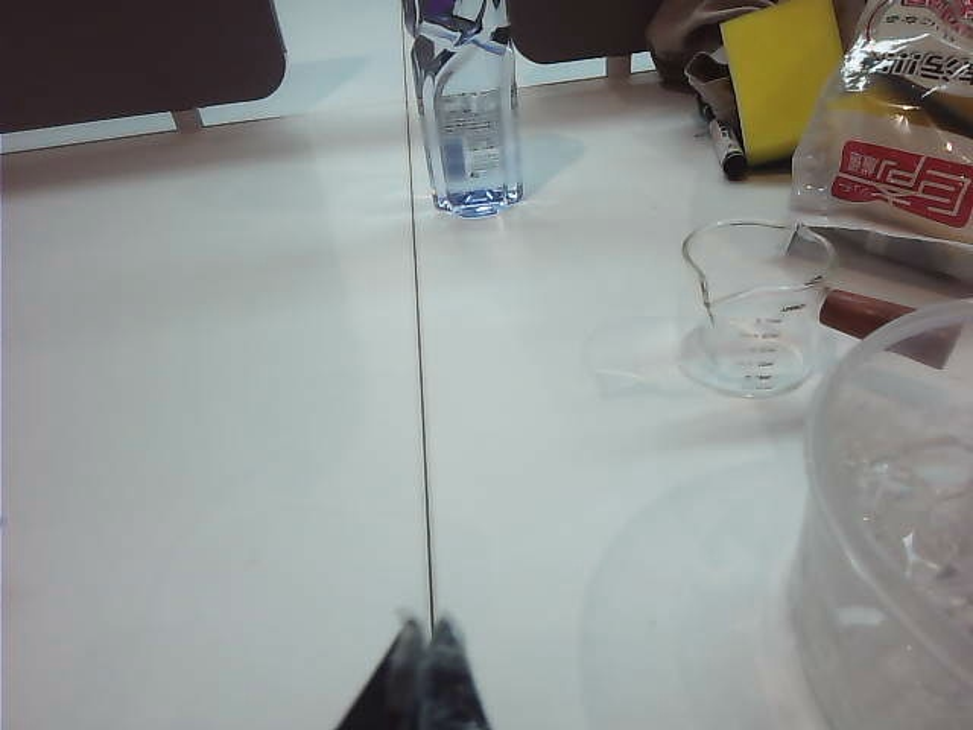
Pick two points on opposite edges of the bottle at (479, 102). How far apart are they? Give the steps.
Real size ≈ 6.0 cm
Edge pixels: (420, 111), (516, 98)
Size in the image = √((516 − 420)² + (111 − 98)²) = 97 px
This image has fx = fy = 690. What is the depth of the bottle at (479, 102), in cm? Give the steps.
Distance = focal length × real size / size in the image = 690 × 6.0 / 97 = 42.7 cm
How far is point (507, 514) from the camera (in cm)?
25.6
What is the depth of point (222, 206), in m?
0.500
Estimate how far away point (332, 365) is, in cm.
33.9
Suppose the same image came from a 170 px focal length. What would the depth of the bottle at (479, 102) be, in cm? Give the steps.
Distance = focal length × real size / size in the image = 170 × 6.0 / 97 = 10.5 cm
